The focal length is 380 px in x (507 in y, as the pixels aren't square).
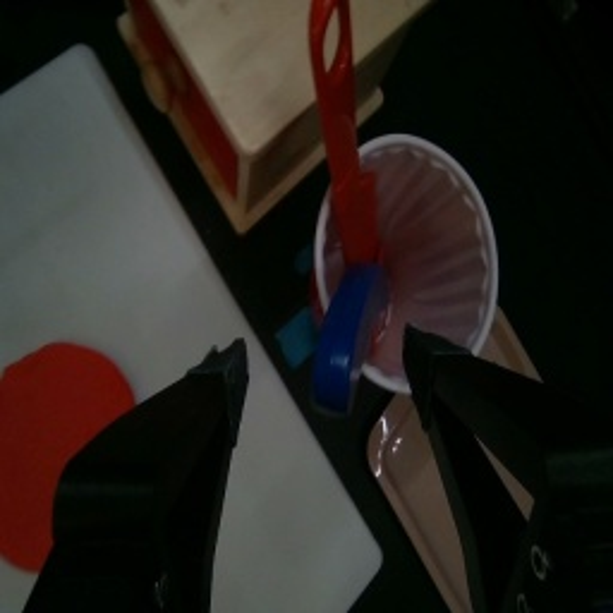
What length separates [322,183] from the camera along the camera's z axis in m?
0.30

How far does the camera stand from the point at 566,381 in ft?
1.03

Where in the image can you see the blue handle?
(355, 324)

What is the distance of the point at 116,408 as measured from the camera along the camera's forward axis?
242 millimetres

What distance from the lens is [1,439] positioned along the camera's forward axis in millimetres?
223

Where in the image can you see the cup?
[432,240]

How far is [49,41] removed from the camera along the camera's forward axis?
0.859ft

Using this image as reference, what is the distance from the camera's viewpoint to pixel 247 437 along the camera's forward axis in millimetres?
257
